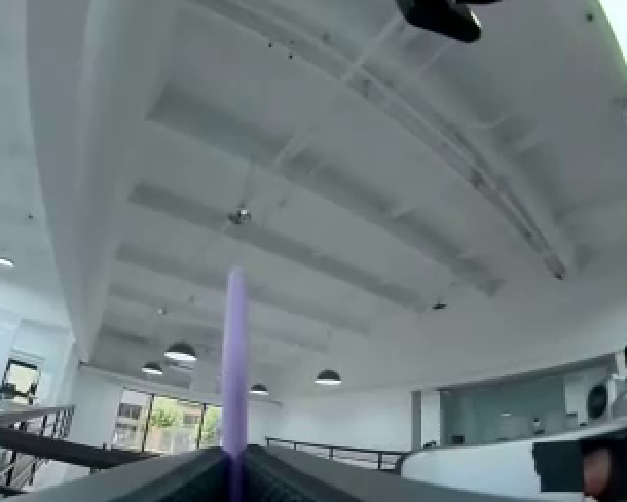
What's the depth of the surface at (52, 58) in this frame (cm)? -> 71.5
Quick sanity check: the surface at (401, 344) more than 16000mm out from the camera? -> Nope.
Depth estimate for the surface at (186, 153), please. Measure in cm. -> 303.9
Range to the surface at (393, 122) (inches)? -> 96.7
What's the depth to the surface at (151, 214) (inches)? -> 150.1
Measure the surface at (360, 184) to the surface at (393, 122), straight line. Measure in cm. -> 104.3
